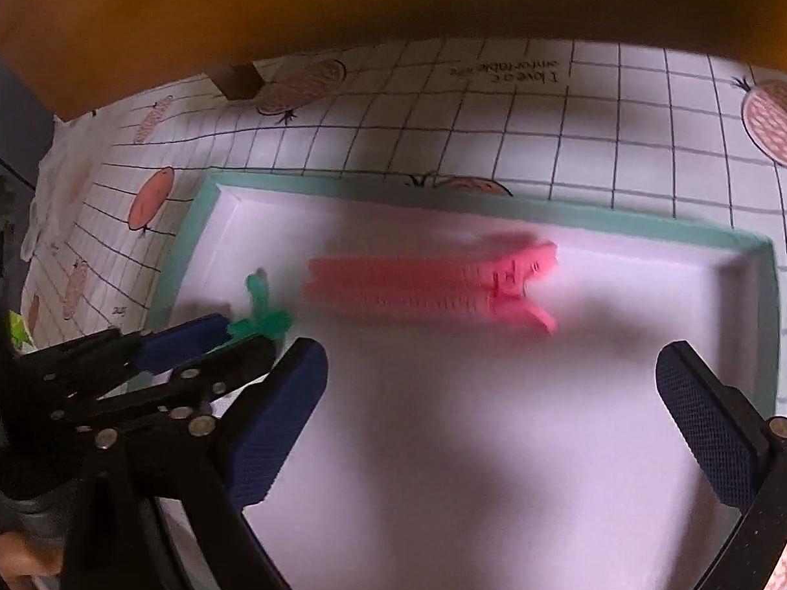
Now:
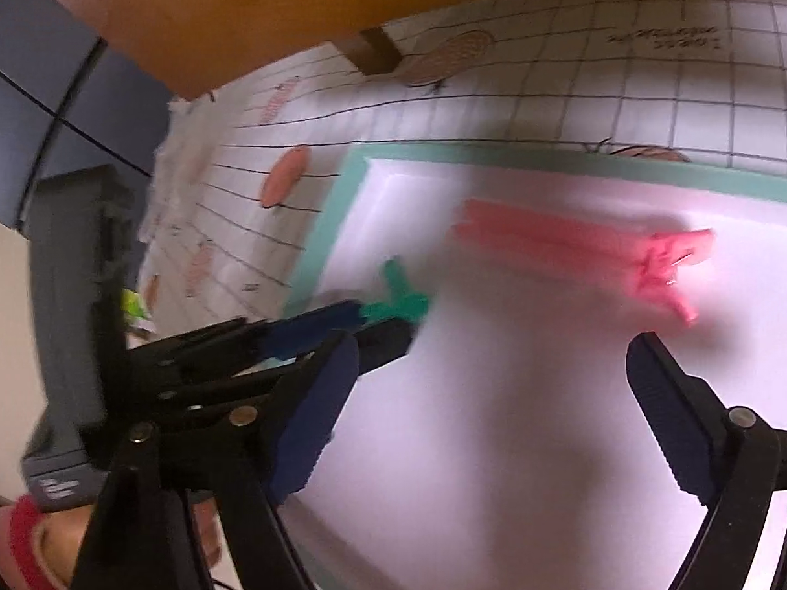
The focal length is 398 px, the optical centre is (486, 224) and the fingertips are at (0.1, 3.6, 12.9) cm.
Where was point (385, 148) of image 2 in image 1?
[236, 176]
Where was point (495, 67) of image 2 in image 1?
[342, 97]
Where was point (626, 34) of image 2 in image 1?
[467, 67]
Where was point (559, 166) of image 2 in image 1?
[390, 199]
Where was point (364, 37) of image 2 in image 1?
[228, 64]
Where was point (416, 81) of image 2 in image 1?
[271, 109]
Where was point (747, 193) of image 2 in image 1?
[568, 224]
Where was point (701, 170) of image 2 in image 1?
[522, 202]
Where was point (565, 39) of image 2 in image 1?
[410, 71]
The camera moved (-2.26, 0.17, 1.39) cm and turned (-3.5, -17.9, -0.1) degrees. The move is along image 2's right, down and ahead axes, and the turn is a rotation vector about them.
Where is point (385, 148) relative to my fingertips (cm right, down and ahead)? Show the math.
In image 1: (236, 176)
Lens distortion: too large to triangulate
Depth by eye ≈ 21.6 cm
Right of the camera ≈ -5.7 cm
Down from the camera ≈ -4.2 cm
Offset = (right, down, depth) − fingertips = (-5.7, -4.2, 21.6) − (0.1, 3.6, 12.9) = (-5.8, -7.8, 8.7) cm
Would closing now pinch that exact spot? no
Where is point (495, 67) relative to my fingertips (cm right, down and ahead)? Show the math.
In image 1: (342, 97)
Lens distortion: too large to triangulate
Depth by eye ≈ 24.1 cm
Right of the camera ≈ 0.5 cm
Down from the camera ≈ -10.1 cm
Offset = (right, down, depth) − fingertips = (0.5, -10.1, 24.1) − (0.1, 3.6, 12.9) = (0.4, -13.7, 11.2) cm
Would closing now pinch that exact spot? no
